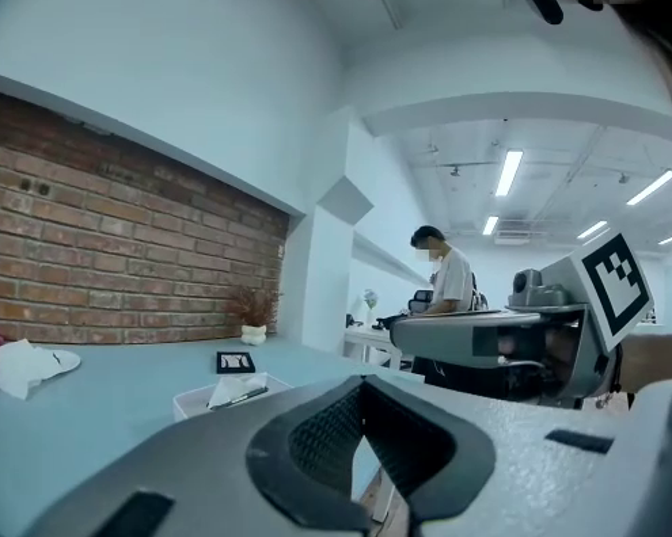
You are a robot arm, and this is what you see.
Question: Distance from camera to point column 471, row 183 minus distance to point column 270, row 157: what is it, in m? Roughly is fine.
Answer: Roughly 2.2 metres

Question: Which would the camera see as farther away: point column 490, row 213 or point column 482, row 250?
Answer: Point column 482, row 250

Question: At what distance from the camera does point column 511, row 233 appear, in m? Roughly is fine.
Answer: Roughly 4.3 metres

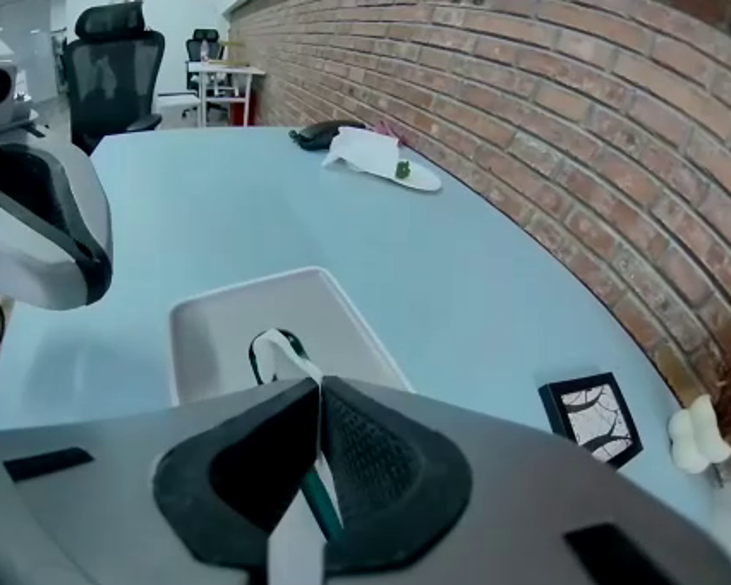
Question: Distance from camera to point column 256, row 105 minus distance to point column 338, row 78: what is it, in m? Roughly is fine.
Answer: Roughly 0.9 metres

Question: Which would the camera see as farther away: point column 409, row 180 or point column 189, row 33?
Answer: Point column 189, row 33

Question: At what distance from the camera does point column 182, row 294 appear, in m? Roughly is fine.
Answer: Roughly 0.2 metres

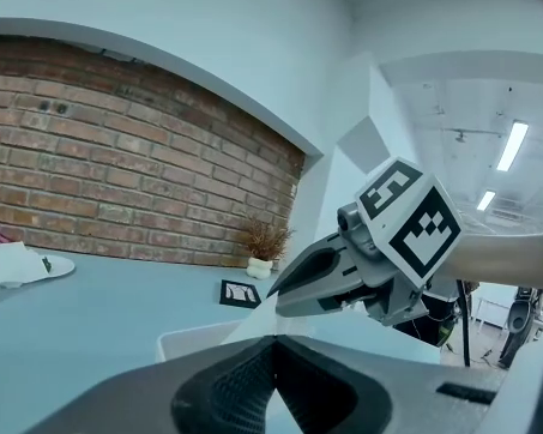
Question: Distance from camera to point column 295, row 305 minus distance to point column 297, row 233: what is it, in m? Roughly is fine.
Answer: Roughly -0.8 metres

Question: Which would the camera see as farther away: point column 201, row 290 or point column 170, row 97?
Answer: Point column 170, row 97

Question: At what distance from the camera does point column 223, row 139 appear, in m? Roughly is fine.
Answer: Roughly 0.7 metres

